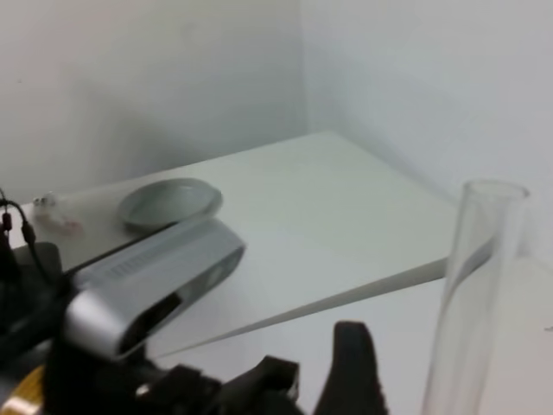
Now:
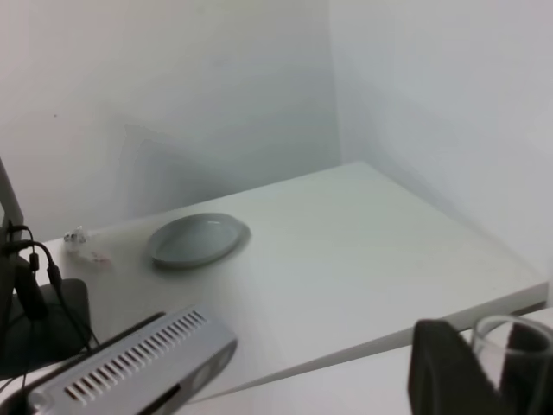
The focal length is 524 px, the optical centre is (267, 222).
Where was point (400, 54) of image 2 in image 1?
[369, 24]
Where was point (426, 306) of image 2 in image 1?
[392, 263]
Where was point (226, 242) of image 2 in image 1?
[199, 206]
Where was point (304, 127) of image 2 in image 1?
[273, 97]
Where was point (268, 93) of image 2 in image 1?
[238, 62]
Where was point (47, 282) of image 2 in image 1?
[20, 243]
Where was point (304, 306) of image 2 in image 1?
[277, 264]
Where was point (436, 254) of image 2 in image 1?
[401, 216]
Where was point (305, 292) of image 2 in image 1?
[278, 252]
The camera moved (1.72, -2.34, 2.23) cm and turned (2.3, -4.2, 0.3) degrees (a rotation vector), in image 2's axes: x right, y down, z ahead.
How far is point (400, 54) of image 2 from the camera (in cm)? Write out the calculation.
Same point in image 1: (369, 24)
Lens distortion: small
Corrected for the turn = (369, 24) rotated by (-2.3, 4.2, -0.3) degrees = (407, 44)
Disparity in y = 44 - 54 = -10 px
Pixels from centre = 44 - 222 = -178 px
Depth = (focal length × move down - pixels from centre × move ahead) / disparity = (524 × (-2.34) - (-178) × 2.23) / (-10) = (-1226.16 - (-396.94)) / (-10) = -829.22 / (-10) = 82.9 cm
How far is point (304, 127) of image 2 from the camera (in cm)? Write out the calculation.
Same point in image 1: (273, 97)
Lens distortion: small
Corrected for the turn = (273, 97) rotated by (-2.3, 4.2, -0.3) degrees = (311, 119)
Disparity in y = 119 - 127 = -8 px, too small to triangulate
Estimated depth ≈ 114.1 cm
